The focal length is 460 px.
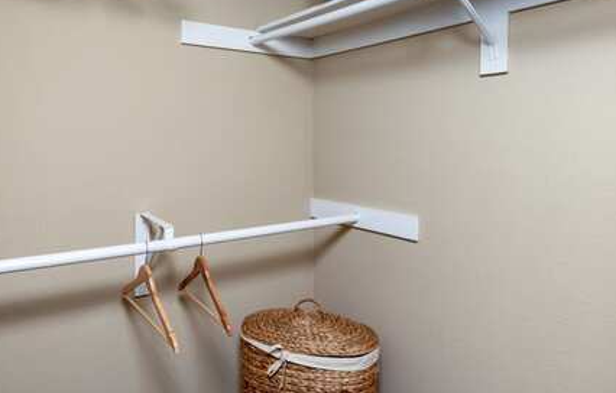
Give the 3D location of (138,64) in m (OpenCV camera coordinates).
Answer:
(-0.54, -0.42, 1.42)

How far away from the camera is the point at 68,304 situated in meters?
1.37

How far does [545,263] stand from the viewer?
116 centimetres

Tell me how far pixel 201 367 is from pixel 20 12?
128 centimetres

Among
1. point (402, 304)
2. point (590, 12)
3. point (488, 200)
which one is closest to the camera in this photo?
point (590, 12)

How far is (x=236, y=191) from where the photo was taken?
168 centimetres

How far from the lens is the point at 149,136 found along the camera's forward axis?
4.80 feet

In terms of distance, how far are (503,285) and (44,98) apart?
1385 mm

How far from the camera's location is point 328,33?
5.50 feet

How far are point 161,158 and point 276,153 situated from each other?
46cm

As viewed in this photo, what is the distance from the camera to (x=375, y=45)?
155cm

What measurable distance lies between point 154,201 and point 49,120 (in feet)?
1.29

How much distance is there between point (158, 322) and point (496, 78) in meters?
1.28

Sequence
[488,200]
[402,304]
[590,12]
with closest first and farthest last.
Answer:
1. [590,12]
2. [488,200]
3. [402,304]

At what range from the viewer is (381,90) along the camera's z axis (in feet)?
5.07

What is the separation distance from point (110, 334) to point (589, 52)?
154 cm

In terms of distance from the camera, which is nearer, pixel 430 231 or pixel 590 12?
pixel 590 12

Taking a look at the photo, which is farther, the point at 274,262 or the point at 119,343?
the point at 274,262

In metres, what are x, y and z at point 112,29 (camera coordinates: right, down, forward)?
(-0.61, -0.52, 1.36)

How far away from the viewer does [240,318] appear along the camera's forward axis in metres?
1.72

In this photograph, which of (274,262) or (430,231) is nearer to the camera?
(430,231)

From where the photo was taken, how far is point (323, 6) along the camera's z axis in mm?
1349

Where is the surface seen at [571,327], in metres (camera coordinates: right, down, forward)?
(0.63, 0.31, 1.13)
